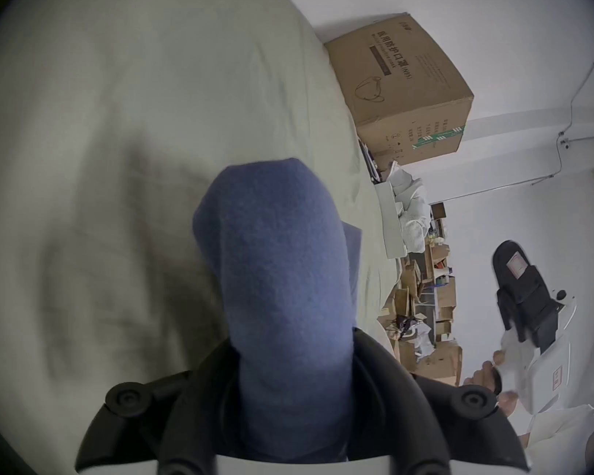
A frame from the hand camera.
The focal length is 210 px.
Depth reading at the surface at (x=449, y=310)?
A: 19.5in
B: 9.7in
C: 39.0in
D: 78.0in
D
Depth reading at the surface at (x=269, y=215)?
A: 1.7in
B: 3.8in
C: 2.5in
C
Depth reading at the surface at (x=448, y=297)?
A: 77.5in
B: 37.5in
A
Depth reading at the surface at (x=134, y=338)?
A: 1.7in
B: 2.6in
B
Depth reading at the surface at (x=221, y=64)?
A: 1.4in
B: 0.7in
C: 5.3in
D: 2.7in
C
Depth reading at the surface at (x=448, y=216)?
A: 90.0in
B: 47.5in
A
